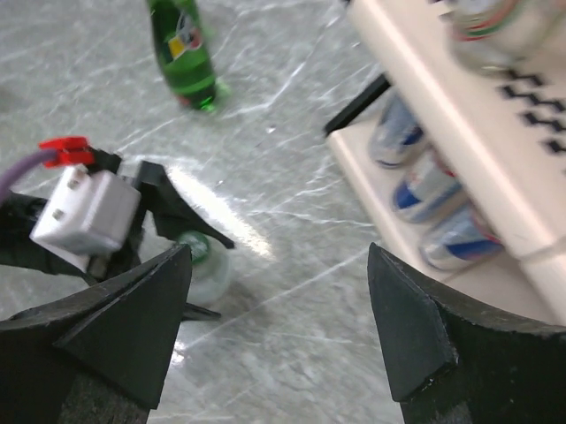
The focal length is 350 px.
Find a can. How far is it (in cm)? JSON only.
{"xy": [462, 240], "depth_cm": 31.6}
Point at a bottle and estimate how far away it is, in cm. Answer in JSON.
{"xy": [181, 53], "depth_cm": 40.4}
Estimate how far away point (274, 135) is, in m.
0.490
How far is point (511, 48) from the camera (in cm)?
21.9
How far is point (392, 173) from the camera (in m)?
0.442
